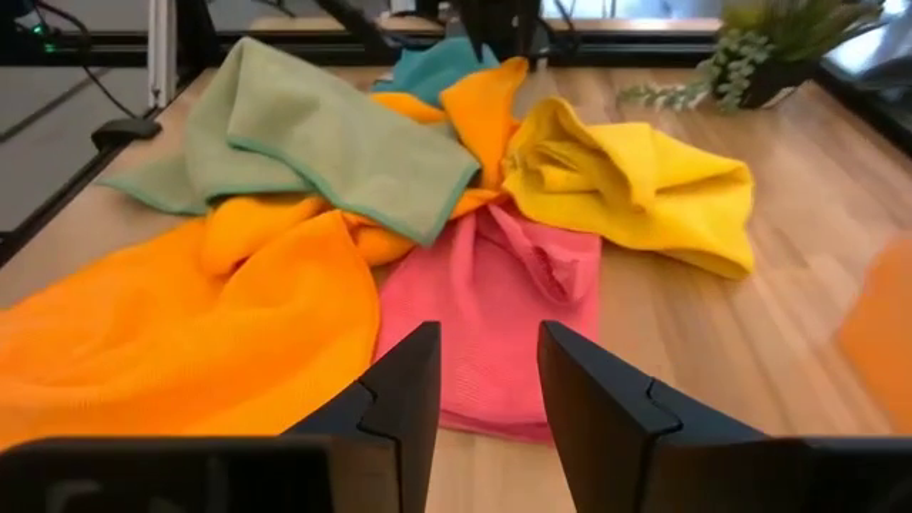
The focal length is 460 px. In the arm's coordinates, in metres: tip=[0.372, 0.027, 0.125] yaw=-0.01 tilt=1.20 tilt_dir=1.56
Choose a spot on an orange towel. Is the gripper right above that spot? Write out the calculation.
Orange towel: pixel (875, 334)
Spot straight below the gripper: below the picture
Offset right in the picture ≈ 0.215 m
Offset up in the picture ≈ 0.086 m
Picture right, in the arm's axes = (cos(yaw), sin(yaw)) = (cos(-0.01), sin(-0.01)) = (1.000, -0.010)
Picture up, in the arm's axes = (-sin(yaw), cos(yaw)) = (0.010, 1.000)
Move = offset right × picture right + offset up × picture up = 0.215 × (1.000, -0.010) + 0.086 × (0.010, 1.000) = (0.216, 0.084) m
Goal = tip + move = (0.372, 0.027) + (0.216, 0.084) = (0.588, 0.111) m
Length of the move = √(0.216² + 0.084²) = 0.232 m
Lined up (within 0.02 m)? 0.232 ≥ 0.02, so no
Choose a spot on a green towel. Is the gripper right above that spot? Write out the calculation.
Green towel: pixel (289, 134)
Spot straight below the gripper: below the picture
Offset right in the picture ≈ -0.131 m
Offset up in the picture ≈ 0.245 m
Picture right, in the arm's axes = (cos(yaw), sin(yaw)) = (cos(-0.01), sin(-0.01)) = (1.000, -0.010)
Picture up, in the arm's axes = (-sin(yaw), cos(yaw)) = (0.010, 1.000)
Move = offset right × picture right + offset up × picture up = -0.131 × (1.000, -0.010) + 0.245 × (0.010, 1.000) = (-0.129, 0.246) m
Goal = tip + move = (0.372, 0.027) + (-0.129, 0.246) = (0.243, 0.273) m
Length of the move = √((-0.129)² + 0.246²) = 0.278 m
Lined up (within 0.02 m)? 0.278 ≥ 0.02, so no
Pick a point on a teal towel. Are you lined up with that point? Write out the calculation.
Teal towel: pixel (429, 70)
Spot straight below the gripper: below the picture
Offset right in the picture ≈ -0.036 m
Offset up in the picture ≈ 0.437 m
Picture right, in the arm's axes = (cos(yaw), sin(yaw)) = (cos(-0.01), sin(-0.01)) = (1.000, -0.010)
Picture up, in the arm's axes = (-sin(yaw), cos(yaw)) = (0.010, 1.000)
Move = offset right × picture right + offset up × picture up = -0.036 × (1.000, -0.010) + 0.437 × (0.010, 1.000) = (-0.032, 0.437) m
Goal = tip + move = (0.372, 0.027) + (-0.032, 0.437) = (0.340, 0.464) m
Length of the move = √((-0.032)² + 0.437²) = 0.438 m
Lined up (within 0.02 m)? 0.438 ≥ 0.02, so no
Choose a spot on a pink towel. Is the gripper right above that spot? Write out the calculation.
Pink towel: pixel (505, 277)
Spot straight below the gripper: below the picture
Offset right in the picture ≈ 0.022 m
Offset up in the picture ≈ 0.146 m
Picture right, in the arm's axes = (cos(yaw), sin(yaw)) = (cos(-0.01), sin(-0.01)) = (1.000, -0.010)
Picture up, in the arm's axes = (-sin(yaw), cos(yaw)) = (0.010, 1.000)
Move = offset right × picture right + offset up × picture up = 0.022 × (1.000, -0.010) + 0.146 × (0.010, 1.000) = (0.023, 0.146) m
Goal = tip + move = (0.372, 0.027) + (0.023, 0.146) = (0.395, 0.173) m
Length of the move = √(0.023² + 0.146²) = 0.148 m
Lined up (within 0.02 m)? 0.148 ≥ 0.02, so no
